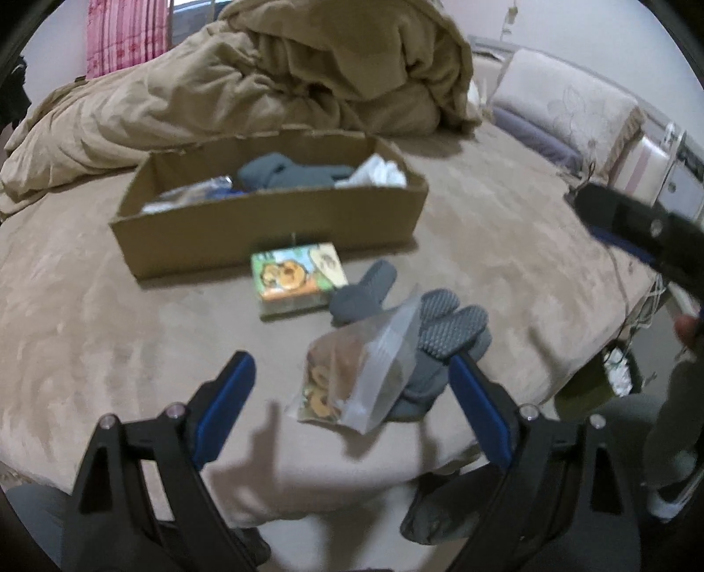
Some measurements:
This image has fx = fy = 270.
Q1. How wide is the small printed box at pixel (x=294, y=279) where the fingers would close on it? [m] Round it.
A1. Around 0.06 m, I'd say.

Q2. How much distance separates the camera from the tan bedspread at pixel (x=390, y=66)? [m] Round it.
A2. About 0.32 m from the camera.

Q3. Measure the small printed box at pixel (x=294, y=279) to the tan bedspread at pixel (x=390, y=66), straight line. [m] Round it.
A3. 0.38 m or so.

